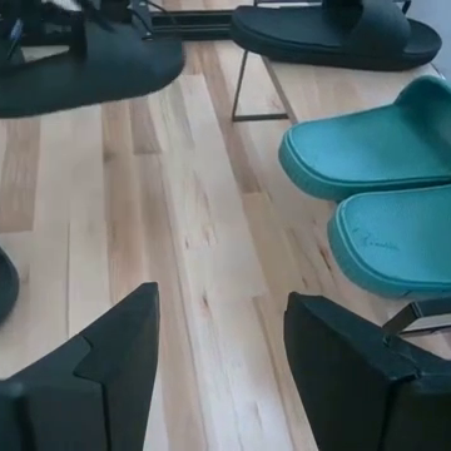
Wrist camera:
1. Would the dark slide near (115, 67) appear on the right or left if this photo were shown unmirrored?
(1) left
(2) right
(1) left
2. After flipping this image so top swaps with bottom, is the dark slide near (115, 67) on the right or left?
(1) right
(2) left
(2) left
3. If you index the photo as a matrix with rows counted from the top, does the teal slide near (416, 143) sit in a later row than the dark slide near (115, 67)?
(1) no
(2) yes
(2) yes
